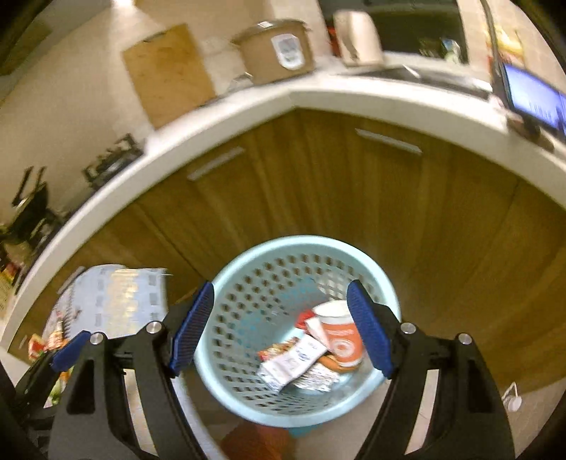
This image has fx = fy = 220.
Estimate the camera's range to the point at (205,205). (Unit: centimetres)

about 51.2 cm

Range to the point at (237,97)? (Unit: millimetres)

about 590 mm

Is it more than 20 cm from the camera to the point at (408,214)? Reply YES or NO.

YES

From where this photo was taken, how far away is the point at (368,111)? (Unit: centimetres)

about 32.8 cm

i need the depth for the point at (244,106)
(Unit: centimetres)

about 43.2 cm

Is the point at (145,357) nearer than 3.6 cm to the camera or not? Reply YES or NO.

NO

